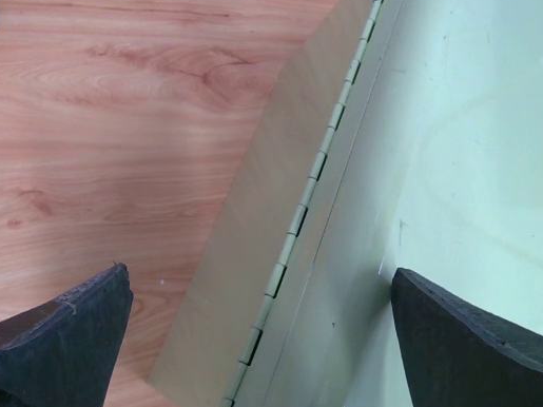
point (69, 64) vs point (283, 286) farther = Point (69, 64).
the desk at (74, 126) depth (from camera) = 0.321 m.
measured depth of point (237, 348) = 0.154 m.
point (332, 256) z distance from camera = 0.146 m.
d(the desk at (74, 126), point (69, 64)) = 0.047 m.
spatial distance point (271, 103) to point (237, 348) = 0.240 m.
